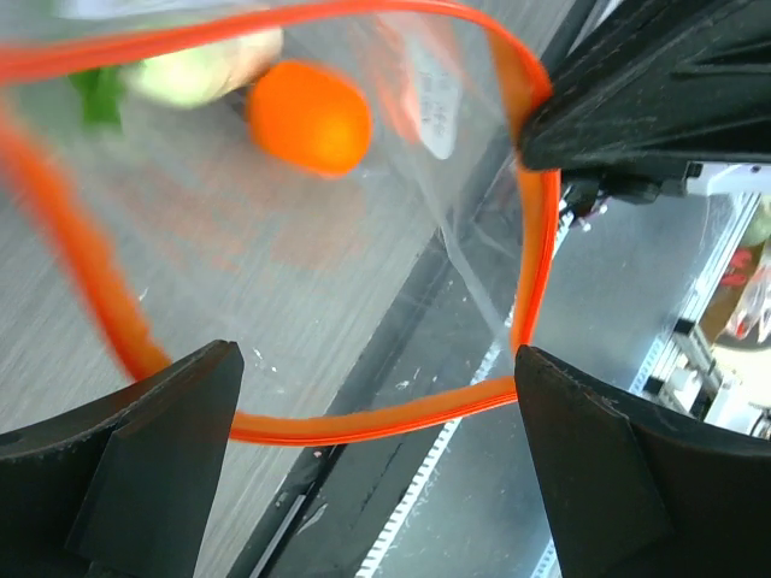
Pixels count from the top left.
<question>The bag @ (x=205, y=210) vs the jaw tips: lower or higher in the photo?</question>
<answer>Higher</answer>
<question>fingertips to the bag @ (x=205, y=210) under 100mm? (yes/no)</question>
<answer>No</answer>
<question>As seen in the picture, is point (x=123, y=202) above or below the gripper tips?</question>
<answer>Above</answer>
